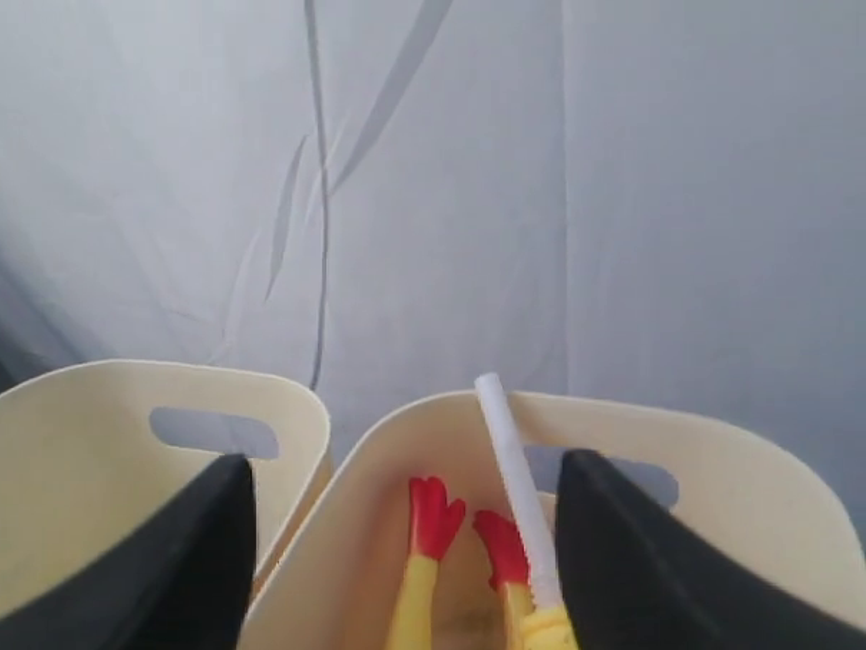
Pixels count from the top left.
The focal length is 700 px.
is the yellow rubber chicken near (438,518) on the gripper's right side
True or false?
True

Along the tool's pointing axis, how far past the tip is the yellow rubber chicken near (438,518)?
15.4 cm

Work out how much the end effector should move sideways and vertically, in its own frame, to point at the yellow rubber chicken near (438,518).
Right by 1.6 cm, down by 11.8 cm

